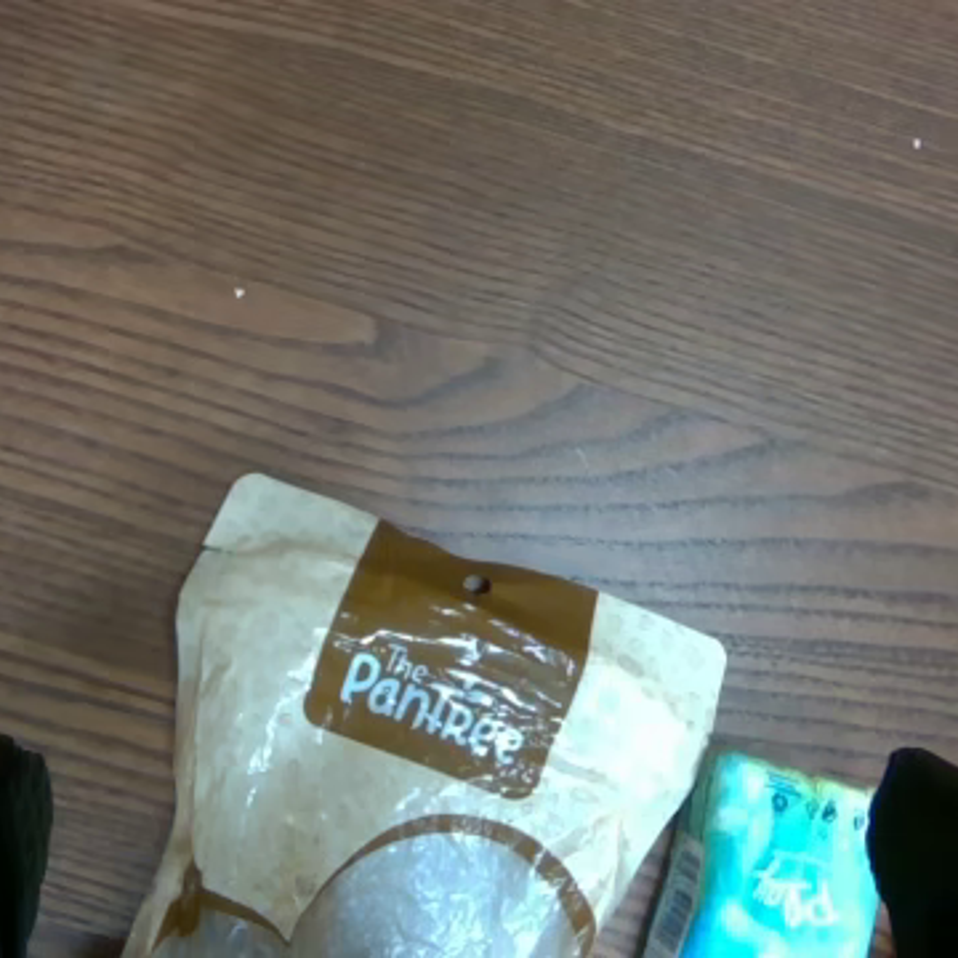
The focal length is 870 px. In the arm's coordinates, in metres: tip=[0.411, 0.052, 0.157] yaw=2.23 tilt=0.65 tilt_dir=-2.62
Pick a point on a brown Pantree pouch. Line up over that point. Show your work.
Brown Pantree pouch: pixel (424, 719)
Going straight down, the gripper lands at: (395, 702)
Gap right in the picture ≈ 0.008 m
Gap up in the picture ≈ -0.005 m
Picture right, in the arm's axes = (cos(yaw), sin(yaw)) = (cos(2.23), sin(2.23)) = (-0.612, 0.790)
Picture up, in the arm's axes = (-sin(yaw), cos(yaw)) = (-0.790, -0.612)
Move = gap right × picture right + gap up × picture up = 0.008 × (-0.612, 0.790) + (-0.005) × (-0.790, -0.612) = (-0.001, 0.009) m
New position = tip + move = (0.411, 0.052) + (-0.001, 0.009) = (0.410, 0.061) m
Length of the move = √((-0.001)² + 0.009²) = 0.009 m
Lined up before the move (within 0.02 m)? 0.009 < 0.02, so yes
